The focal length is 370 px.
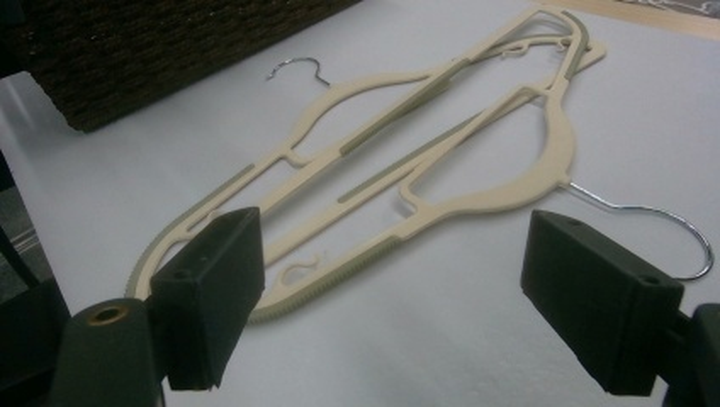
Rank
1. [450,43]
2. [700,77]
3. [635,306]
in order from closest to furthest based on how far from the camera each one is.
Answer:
[635,306] < [700,77] < [450,43]

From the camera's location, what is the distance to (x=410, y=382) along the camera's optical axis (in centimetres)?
16.5

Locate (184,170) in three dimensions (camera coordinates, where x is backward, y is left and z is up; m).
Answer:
(-0.278, 0.132, 0.025)

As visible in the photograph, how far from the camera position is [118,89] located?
32.0 cm

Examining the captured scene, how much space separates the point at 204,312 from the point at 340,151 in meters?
0.20

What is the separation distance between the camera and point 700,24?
376 mm

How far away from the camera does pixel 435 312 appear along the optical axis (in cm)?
18.5

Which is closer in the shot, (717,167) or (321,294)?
(321,294)

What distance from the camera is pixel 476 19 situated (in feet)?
1.29

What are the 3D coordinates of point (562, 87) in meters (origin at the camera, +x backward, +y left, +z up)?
(-0.292, -0.162, 0.092)

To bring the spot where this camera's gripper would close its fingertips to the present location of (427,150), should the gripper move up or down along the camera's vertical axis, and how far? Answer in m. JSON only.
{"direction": "up", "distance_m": 0.045}

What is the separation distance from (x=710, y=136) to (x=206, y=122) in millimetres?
374

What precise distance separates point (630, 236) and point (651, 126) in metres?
0.11

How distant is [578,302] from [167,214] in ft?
0.81

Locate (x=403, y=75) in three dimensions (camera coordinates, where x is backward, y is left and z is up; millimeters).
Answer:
(-331, -39, 115)

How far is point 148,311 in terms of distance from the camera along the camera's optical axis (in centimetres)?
6.6

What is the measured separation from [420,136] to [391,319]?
144mm

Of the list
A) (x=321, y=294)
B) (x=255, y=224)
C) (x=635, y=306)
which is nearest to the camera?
(x=635, y=306)

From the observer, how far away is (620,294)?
6.9 cm

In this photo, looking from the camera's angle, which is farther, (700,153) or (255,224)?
(700,153)

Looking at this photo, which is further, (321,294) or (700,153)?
(700,153)

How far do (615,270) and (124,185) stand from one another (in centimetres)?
30.3

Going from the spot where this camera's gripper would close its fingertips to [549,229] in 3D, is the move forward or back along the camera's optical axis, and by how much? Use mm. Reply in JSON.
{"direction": "back", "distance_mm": 24}

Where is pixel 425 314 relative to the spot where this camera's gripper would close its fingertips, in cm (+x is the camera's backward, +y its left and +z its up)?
(-7.3, -2.4, -4.9)

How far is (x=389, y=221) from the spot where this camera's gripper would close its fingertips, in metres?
0.11

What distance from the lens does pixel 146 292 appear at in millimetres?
207

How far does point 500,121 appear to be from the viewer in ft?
0.91
